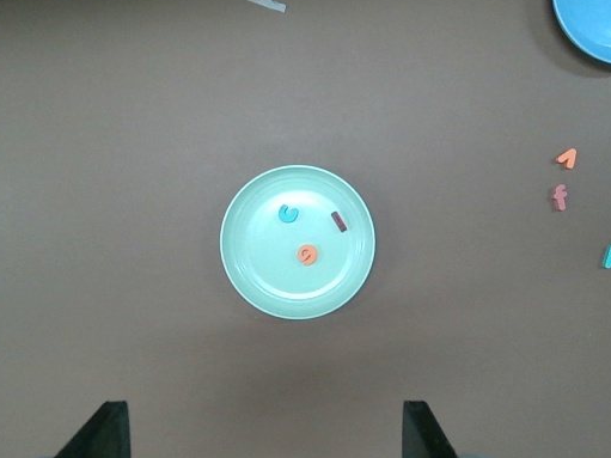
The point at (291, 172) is 1.9 cm above the table.
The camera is 61.4 cm above the table.
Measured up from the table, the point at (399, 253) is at 0.0 cm.
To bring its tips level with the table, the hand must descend 45.3 cm.
